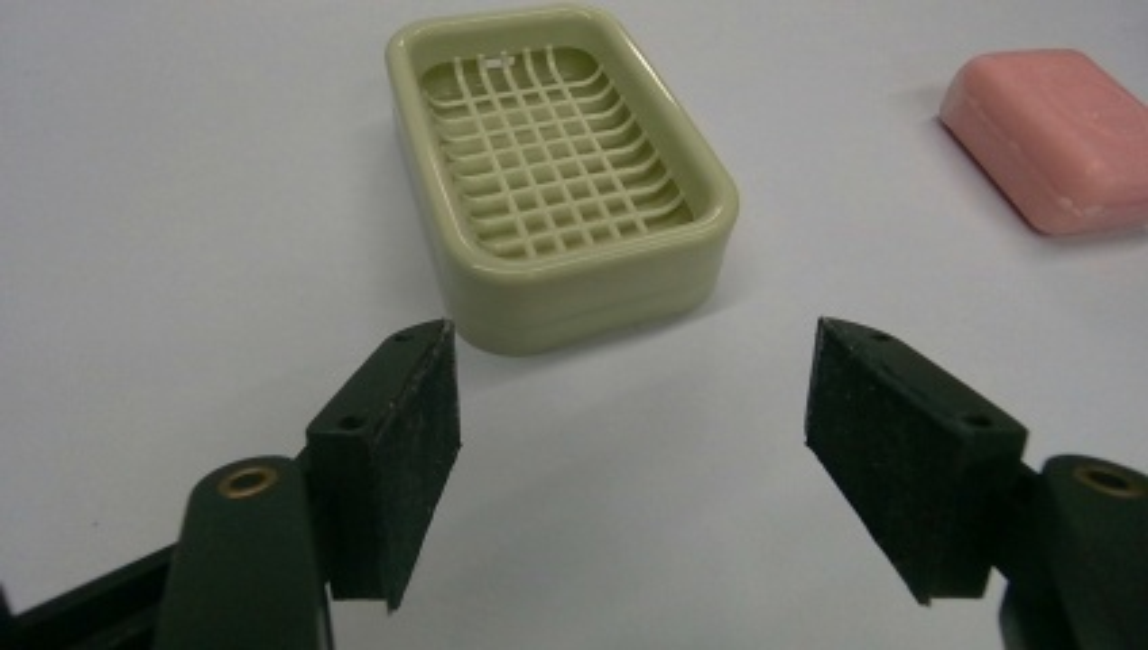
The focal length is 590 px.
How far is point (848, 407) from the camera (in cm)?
8.9
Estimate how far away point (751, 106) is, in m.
0.242
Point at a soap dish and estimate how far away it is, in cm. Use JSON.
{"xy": [575, 190], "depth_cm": 18.8}
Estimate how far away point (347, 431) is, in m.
0.067
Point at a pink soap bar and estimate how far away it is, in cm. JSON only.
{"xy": [1041, 115], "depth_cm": 20.6}
